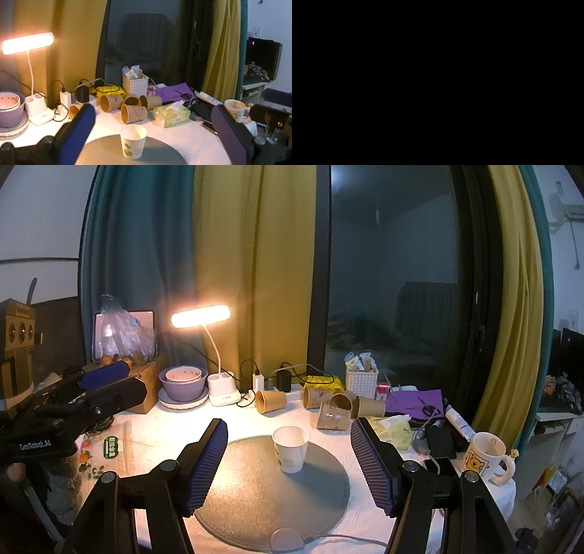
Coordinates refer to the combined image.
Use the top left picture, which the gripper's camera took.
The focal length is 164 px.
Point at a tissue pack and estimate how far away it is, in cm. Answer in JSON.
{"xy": [172, 117], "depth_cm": 57.2}
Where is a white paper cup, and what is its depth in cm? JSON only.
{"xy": [133, 142], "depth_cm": 36.8}
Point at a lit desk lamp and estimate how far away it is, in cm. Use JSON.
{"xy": [28, 46], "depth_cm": 34.0}
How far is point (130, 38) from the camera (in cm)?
90.8
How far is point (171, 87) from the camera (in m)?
0.866
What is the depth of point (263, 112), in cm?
13.2
